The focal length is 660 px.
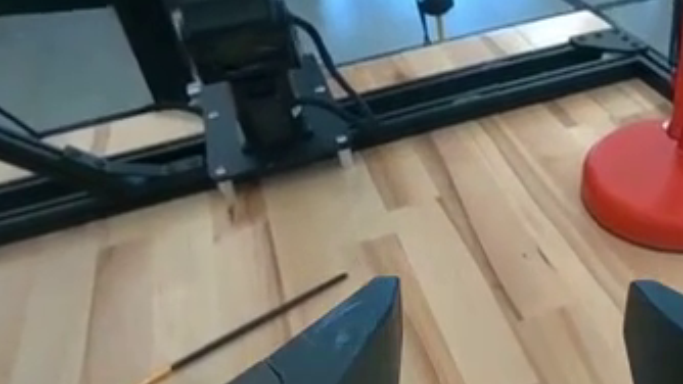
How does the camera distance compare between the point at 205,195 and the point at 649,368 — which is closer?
the point at 649,368

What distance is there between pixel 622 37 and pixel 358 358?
0.683 m

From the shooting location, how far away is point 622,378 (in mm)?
362

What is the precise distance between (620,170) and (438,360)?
208 mm

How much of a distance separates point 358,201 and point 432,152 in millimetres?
88

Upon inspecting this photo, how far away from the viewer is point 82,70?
3.069 m

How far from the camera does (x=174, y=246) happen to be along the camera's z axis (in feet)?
1.827

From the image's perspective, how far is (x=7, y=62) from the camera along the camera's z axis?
3275 mm

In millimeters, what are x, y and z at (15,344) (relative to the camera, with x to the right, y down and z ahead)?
(-223, 107, 500)

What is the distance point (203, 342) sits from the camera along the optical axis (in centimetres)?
46.3

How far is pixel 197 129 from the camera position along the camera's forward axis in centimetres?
69.1

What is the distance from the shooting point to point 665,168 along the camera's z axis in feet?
1.531

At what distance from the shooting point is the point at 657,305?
0.086 meters

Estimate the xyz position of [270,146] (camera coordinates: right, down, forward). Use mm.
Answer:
(-59, -40, 606)

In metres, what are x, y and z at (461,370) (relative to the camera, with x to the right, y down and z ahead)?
(0.073, 0.109, 0.395)

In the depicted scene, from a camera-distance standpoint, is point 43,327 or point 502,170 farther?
point 502,170

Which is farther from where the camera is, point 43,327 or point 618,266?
point 43,327

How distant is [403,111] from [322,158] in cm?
9.5

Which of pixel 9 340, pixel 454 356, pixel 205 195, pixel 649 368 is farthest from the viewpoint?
pixel 205 195

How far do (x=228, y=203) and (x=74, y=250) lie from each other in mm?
125

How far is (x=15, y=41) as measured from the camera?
3.491m

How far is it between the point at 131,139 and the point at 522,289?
1.433ft

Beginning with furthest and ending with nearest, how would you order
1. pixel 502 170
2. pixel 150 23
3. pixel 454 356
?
pixel 150 23
pixel 502 170
pixel 454 356
